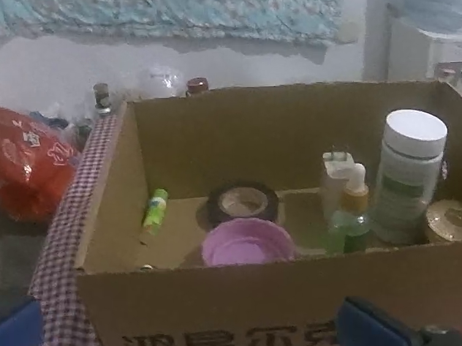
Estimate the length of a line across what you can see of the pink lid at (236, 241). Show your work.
Actual span ~ 7.9 cm
Opposite edges: (201, 244), (291, 238)
Span in the image = sqrt((291 - 201)**2 + (244 - 238)**2) = 90 px
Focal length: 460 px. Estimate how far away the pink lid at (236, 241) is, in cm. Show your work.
Depth = focal length * actual span / span in the image = 460 * 7.9 / 90 = 40.4 cm
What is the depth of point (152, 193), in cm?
46.7
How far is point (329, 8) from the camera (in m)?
1.398
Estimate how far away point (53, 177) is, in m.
1.066
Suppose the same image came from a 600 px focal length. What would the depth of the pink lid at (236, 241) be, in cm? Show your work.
Depth = focal length * actual span / span in the image = 600 * 7.9 / 90 = 52.7 cm
